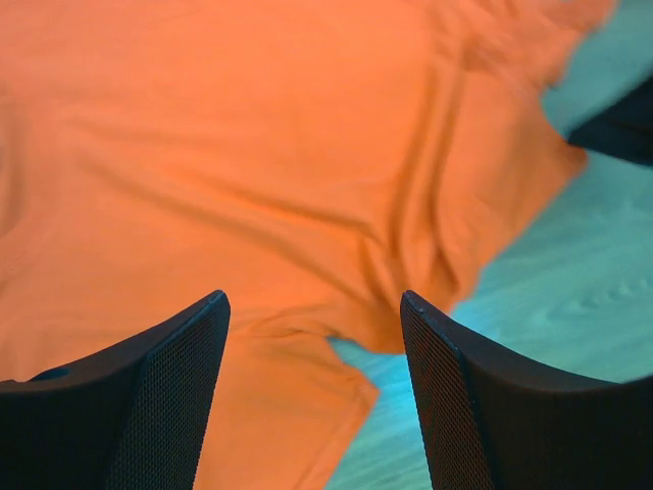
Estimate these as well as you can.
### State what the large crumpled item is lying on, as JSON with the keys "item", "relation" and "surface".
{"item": "orange cloth", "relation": "on", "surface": "teal surface"}

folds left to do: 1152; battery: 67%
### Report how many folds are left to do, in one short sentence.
There are 1152 folds left to do.

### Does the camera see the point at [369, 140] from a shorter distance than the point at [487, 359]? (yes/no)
No.

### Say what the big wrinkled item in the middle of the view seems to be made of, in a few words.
Soft fabric

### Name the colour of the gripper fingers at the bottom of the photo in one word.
Black

